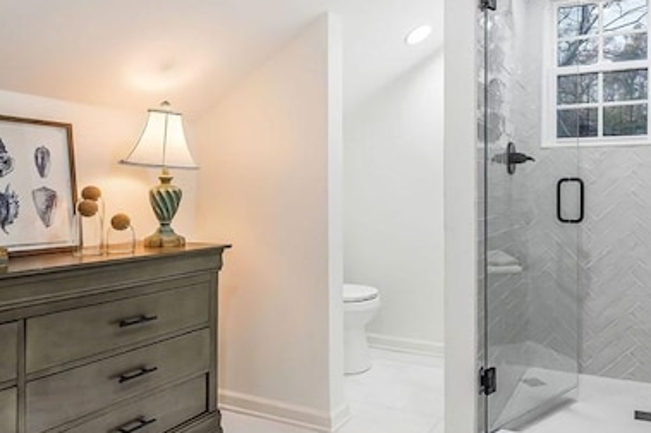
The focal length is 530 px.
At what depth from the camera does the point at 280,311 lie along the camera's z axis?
8.82 ft

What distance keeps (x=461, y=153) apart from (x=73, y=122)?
1.68m

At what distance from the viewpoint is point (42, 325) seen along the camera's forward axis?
71.1 inches

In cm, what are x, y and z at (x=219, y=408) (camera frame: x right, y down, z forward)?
(-50, 92, 264)

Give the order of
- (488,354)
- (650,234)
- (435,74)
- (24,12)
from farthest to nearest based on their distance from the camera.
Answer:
(435,74), (650,234), (488,354), (24,12)

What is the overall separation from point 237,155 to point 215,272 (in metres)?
0.66

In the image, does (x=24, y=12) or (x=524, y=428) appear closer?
(x=24, y=12)

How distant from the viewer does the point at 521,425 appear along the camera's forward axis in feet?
7.62

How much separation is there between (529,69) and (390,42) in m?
0.83

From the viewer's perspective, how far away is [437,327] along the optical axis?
357 cm

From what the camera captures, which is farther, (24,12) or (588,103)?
(588,103)

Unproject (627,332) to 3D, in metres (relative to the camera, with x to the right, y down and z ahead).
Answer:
(1.73, 0.66, 2.85)

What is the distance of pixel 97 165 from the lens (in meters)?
2.54

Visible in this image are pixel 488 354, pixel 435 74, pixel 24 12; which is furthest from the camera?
pixel 435 74

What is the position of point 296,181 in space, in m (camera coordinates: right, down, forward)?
(-0.13, -0.17, 2.61)

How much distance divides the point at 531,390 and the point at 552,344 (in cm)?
35

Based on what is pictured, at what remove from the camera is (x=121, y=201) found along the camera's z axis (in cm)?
262

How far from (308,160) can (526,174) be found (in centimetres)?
108

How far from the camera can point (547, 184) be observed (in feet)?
8.91

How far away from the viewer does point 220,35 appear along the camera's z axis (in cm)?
240

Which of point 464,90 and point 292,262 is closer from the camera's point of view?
point 464,90

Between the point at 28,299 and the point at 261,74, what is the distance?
147cm

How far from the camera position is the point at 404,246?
367 centimetres
